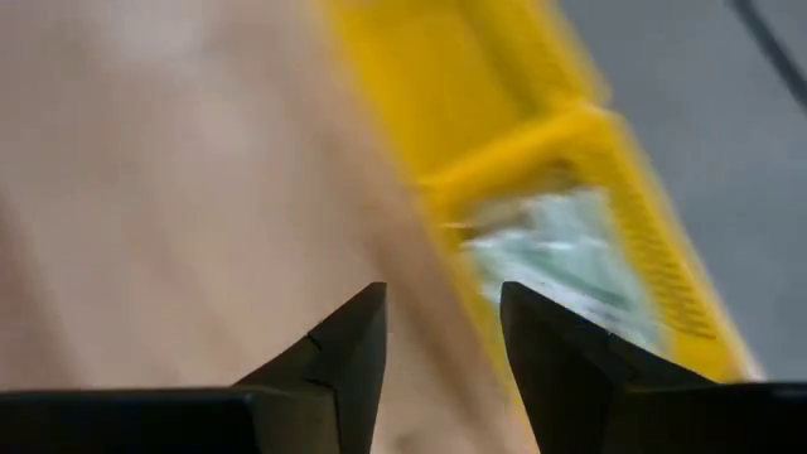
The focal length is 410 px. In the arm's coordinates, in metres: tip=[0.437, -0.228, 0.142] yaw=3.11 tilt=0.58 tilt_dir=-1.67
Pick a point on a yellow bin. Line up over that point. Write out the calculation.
Yellow bin: at (605, 165)
Spot straight below the gripper: (416, 307)
Gap right in the image ≈ 0.102 m
Gap up in the image ≈ 0.075 m
Image right, in the arm's axes = (cos(yaw), sin(yaw)) = (cos(3.11), sin(3.11)) = (-1.000, 0.032)
Image up, in the arm's axes = (-sin(yaw), cos(yaw)) = (-0.032, -1.000)
Move = gap right × image right + gap up × image up = 0.102 × (-1.000, 0.032) + 0.075 × (-0.032, -1.000) = (-0.104, -0.072) m
Target = tip + move = (0.437, -0.228) + (-0.104, -0.072) = (0.333, -0.300) m
Length of the move = √((-0.104)² + (-0.072)²) = 0.126 m
Lined up to begin with (within 0.02 m)? 0.126 ≥ 0.02, so no
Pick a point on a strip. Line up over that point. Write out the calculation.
Strip: at (568, 257)
Spot straight below the gripper: (416, 307)
Gap right in the image ≈ 0.081 m
Gap up in the image ≈ 0.026 m
Image right, in the arm's axes = (cos(yaw), sin(yaw)) = (cos(3.11), sin(3.11)) = (-1.000, 0.032)
Image up, in the arm's axes = (-sin(yaw), cos(yaw)) = (-0.032, -1.000)
Move = gap right × image right + gap up × image up = 0.081 × (-1.000, 0.032) + 0.026 × (-0.032, -1.000) = (-0.082, -0.023) m
Target = tip + move = (0.437, -0.228) + (-0.082, -0.023) = (0.355, -0.251) m
Length of the move = √((-0.082)² + (-0.023)²) = 0.085 m
Lined up to begin with (within 0.02 m)? 0.085 ≥ 0.02, so no
